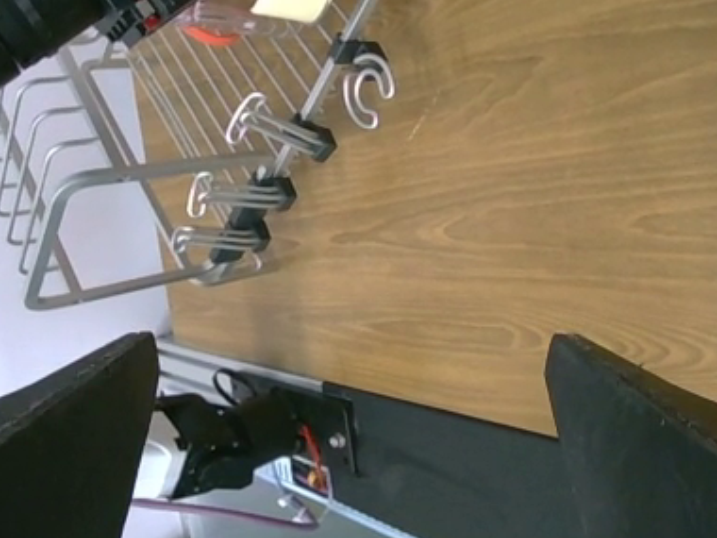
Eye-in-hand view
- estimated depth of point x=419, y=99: 0.542 metres
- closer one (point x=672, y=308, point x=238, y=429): point x=672, y=308
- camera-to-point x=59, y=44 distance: 0.404 metres
